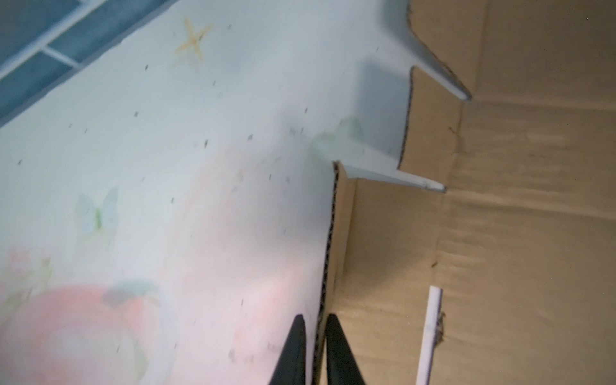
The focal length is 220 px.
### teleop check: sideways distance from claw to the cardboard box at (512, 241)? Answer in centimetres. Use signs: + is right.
10.9

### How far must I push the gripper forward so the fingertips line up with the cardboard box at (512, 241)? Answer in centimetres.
3.3

